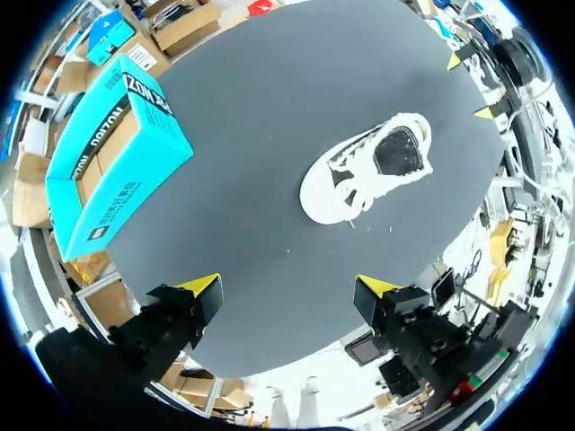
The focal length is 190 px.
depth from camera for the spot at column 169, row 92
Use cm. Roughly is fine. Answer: 27
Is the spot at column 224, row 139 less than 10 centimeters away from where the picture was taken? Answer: Nope.
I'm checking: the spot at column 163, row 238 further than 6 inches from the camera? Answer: Yep.
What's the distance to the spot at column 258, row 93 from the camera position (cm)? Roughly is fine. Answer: 28
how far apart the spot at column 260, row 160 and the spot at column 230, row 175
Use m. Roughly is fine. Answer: 0.05
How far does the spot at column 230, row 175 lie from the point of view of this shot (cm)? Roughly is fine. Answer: 29
